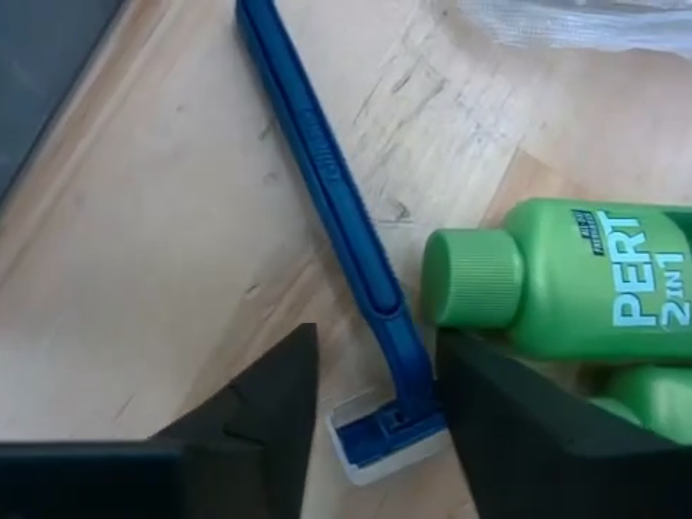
What distance is point x=75, y=264 from the camera at?
About 10.5 cm.
I wonder if point x=203, y=244 is further away from the camera than point x=551, y=421.
Yep.
How far apart, point to point, are point x=131, y=410 and point x=551, y=421?
About 8.7 cm.
If I'm looking through this camera, how far away is point x=389, y=238?
About 11.7 cm.
Report the point-to-point distance between point x=607, y=38 and point x=75, y=264.
About 14.8 cm.
